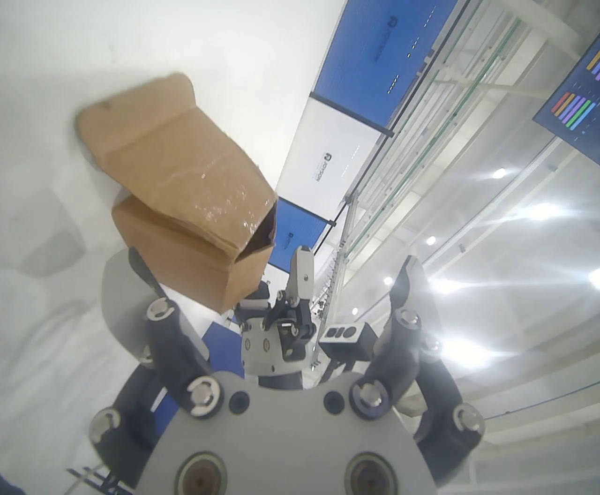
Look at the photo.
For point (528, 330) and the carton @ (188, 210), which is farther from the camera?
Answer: Point (528, 330), by depth.
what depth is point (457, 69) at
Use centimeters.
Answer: 381.2 cm or so.
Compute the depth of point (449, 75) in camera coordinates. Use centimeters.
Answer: 390.7 cm from the camera.
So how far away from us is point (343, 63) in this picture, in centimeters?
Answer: It's about 231.7 cm away.
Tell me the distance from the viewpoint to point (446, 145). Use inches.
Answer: Around 175.4 in.
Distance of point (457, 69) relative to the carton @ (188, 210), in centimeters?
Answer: Somewhere around 581.8 cm.
